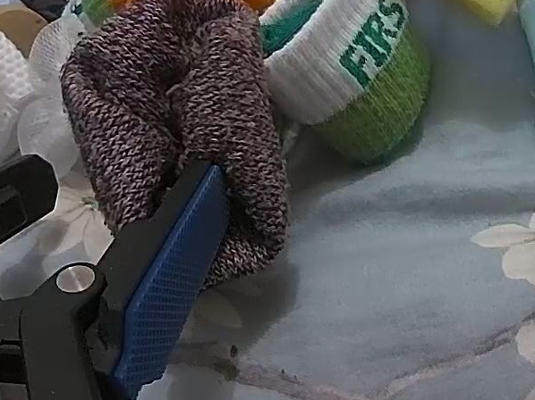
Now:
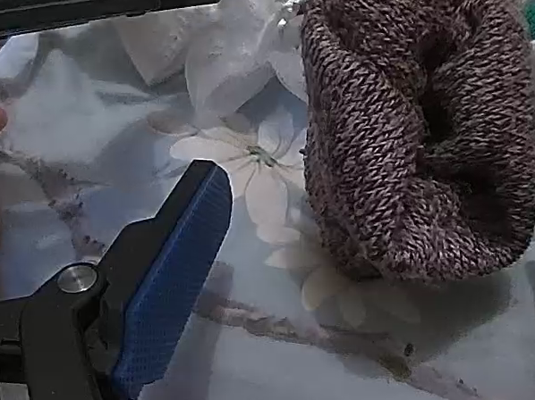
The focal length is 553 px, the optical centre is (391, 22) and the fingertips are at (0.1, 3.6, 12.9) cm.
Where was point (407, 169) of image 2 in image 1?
[147, 180]
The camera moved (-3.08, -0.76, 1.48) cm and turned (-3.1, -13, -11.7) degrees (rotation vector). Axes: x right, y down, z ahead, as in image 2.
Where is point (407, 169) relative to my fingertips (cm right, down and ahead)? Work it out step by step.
Same point in image 1: (147, 180)
Lens distortion: too large to triangulate
Estimated depth ≈ 10.0 cm
Right of the camera = (x - centre x) × depth / focal length = (407 - 391) × 10.0 / 553 = 0.3 cm
Down from the camera = (y - centre y) × depth / focal length = (169 - 22) × 10.0 / 553 = 2.7 cm
Offset = (right, down, depth) - fingertips = (0.3, 2.7, 10.0) - (0.1, 3.6, 12.9) = (0.2, -0.9, -2.9) cm
Between the fingers? maybe
